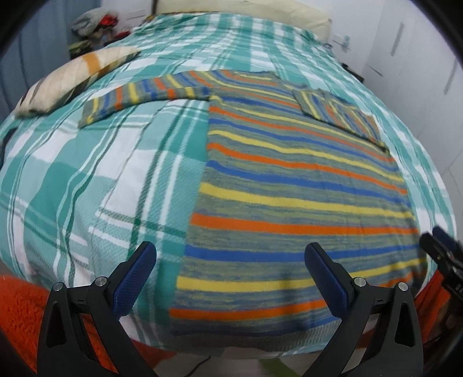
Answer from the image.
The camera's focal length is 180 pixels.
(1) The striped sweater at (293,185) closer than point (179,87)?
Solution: Yes
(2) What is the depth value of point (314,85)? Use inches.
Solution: 16.1 inches
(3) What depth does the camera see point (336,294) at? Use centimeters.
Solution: 6.2 centimeters
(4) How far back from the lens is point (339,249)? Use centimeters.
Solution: 15.2 centimeters
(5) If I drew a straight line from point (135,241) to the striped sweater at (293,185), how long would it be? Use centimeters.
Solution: 16.2 centimeters
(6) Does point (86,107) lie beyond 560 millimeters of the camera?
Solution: No
